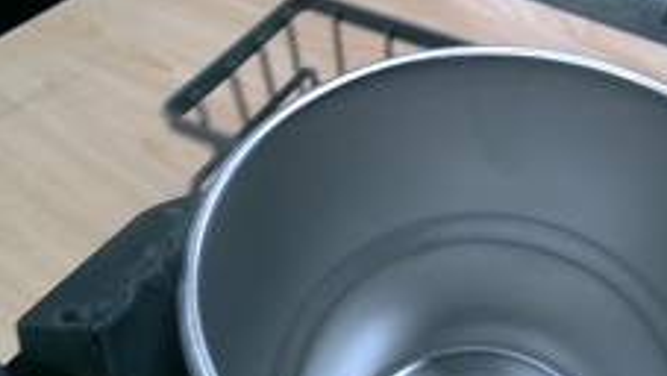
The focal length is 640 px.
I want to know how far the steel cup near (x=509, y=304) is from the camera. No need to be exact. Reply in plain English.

It's about 12 centimetres away.

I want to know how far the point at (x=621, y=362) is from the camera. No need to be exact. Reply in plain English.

It's about 10 centimetres away.

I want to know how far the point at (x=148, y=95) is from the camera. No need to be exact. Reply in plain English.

It's about 41 centimetres away.

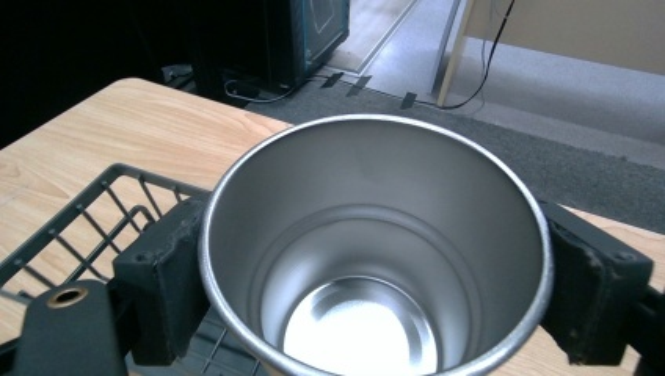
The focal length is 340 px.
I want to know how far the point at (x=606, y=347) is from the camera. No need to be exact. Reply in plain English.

It's about 6 centimetres away.

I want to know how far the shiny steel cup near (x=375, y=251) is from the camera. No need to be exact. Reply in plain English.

It's about 12 centimetres away.

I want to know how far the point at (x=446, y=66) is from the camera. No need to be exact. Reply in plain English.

It's about 159 centimetres away.

